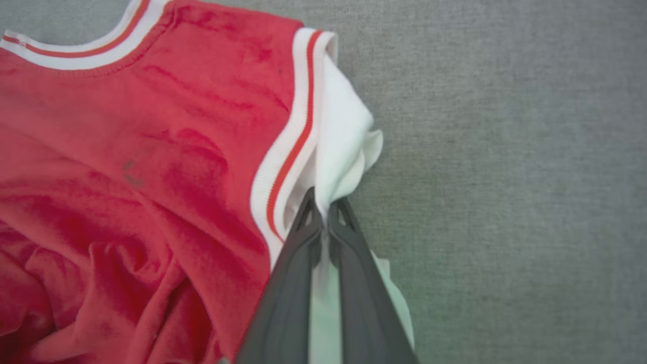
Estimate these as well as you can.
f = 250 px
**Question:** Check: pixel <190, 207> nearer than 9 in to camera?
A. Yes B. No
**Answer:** A

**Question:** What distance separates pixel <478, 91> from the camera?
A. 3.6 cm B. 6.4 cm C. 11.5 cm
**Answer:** C

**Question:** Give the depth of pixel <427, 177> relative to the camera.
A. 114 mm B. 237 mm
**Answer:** A

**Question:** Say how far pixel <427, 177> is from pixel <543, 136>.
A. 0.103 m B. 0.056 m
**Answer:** B

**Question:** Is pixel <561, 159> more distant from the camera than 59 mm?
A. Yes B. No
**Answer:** A

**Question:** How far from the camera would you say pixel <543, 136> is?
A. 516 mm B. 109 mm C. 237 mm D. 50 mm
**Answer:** B

